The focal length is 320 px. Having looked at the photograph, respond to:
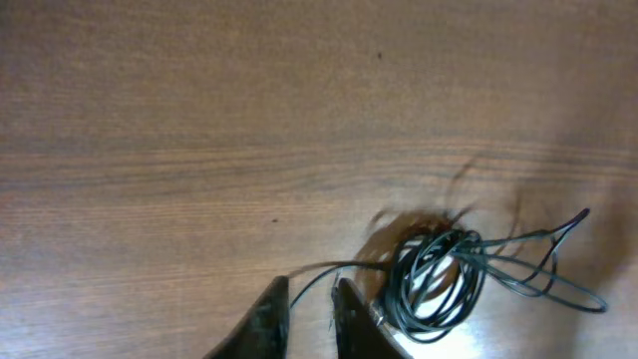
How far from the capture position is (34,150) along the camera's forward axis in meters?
0.205

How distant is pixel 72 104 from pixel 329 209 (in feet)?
0.631

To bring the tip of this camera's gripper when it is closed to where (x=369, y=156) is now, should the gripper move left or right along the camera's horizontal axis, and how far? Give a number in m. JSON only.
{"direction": "right", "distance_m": 0.042}

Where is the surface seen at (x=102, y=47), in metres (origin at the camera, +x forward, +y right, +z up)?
(0.212, -0.144, 0.088)

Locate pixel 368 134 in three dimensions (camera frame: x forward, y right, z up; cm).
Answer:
(26.8, 4.0, 3.8)

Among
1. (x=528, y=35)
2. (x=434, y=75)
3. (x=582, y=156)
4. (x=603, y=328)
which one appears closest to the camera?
(x=434, y=75)

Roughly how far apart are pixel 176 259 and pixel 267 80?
0.484 ft

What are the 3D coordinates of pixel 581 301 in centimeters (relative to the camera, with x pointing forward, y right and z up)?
(35.0, 28.7, -13.3)

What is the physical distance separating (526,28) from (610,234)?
246 mm

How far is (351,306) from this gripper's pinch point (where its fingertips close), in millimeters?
19

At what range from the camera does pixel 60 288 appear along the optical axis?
0.701ft

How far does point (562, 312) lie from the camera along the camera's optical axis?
1.126ft

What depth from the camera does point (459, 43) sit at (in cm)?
28.7

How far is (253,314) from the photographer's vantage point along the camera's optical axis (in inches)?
2.75

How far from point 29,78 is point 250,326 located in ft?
0.778

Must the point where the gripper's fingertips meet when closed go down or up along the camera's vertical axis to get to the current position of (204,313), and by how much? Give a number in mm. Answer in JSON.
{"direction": "down", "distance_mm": 66}

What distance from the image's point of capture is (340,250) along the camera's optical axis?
26.7 centimetres

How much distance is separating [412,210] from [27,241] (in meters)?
0.281

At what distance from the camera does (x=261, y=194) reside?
0.247 metres

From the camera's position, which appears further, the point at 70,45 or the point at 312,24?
the point at 312,24

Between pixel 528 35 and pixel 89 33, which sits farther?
pixel 528 35

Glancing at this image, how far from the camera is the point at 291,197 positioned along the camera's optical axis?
253 mm

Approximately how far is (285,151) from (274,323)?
0.190m

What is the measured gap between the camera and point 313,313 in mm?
265

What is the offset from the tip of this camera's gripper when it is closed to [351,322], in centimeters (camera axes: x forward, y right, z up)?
(-1.9, 0.8, 0.0)

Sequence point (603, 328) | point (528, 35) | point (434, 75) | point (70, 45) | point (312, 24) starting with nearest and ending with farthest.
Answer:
point (70, 45) → point (312, 24) → point (434, 75) → point (528, 35) → point (603, 328)
